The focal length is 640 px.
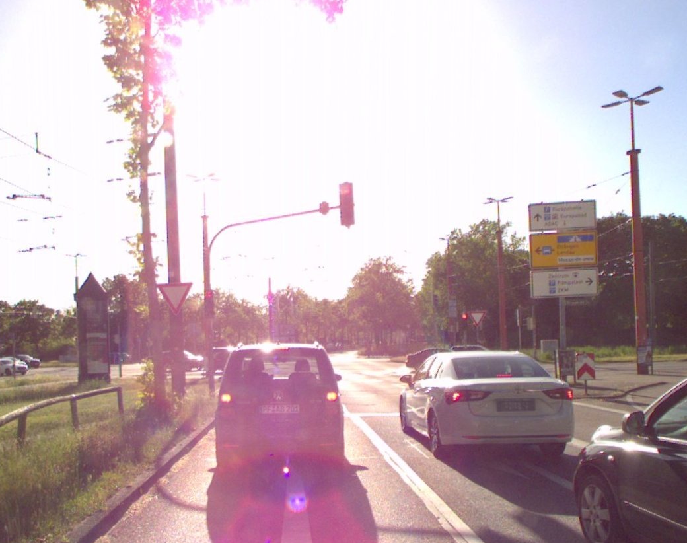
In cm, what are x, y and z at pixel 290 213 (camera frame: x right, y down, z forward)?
(-159, -152, 1786)

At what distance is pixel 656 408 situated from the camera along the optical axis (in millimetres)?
4406

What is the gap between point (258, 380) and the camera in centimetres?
973

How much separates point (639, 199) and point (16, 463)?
30318mm

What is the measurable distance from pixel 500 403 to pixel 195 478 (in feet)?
13.1

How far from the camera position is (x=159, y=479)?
7.08 m

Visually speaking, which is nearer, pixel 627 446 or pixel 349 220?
pixel 627 446

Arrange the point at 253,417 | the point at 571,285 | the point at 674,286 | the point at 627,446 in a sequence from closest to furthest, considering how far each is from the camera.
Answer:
the point at 627,446 → the point at 253,417 → the point at 571,285 → the point at 674,286

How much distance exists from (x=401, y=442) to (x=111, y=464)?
188 inches

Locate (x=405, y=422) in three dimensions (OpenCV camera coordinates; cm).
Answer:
(104, 269, 1147)

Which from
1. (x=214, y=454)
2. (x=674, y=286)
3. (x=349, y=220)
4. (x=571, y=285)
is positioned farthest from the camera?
(x=674, y=286)

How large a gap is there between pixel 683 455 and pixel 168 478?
17.8ft

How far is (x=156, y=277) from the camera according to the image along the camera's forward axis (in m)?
12.4

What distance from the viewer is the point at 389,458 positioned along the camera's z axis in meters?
8.75

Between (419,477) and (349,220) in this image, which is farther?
(349,220)

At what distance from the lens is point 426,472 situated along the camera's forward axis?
25.3 ft

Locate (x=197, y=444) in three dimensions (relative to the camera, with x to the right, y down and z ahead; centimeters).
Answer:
(-241, 277, 995)

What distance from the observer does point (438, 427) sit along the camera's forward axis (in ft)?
28.5

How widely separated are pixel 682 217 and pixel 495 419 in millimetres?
74802

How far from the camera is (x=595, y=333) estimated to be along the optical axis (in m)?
71.1

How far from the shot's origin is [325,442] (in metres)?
7.91

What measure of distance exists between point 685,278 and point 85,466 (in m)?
65.6

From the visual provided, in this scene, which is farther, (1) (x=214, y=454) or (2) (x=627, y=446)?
(1) (x=214, y=454)
